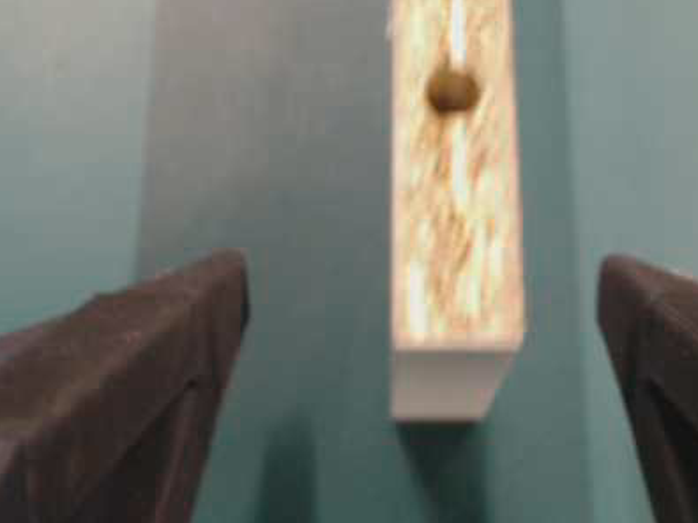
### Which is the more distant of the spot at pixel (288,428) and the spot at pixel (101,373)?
the spot at pixel (288,428)

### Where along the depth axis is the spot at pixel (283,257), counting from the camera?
approx. 18.2 cm

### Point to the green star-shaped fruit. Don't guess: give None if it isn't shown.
None

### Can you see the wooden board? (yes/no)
yes

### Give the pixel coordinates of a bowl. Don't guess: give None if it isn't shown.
None

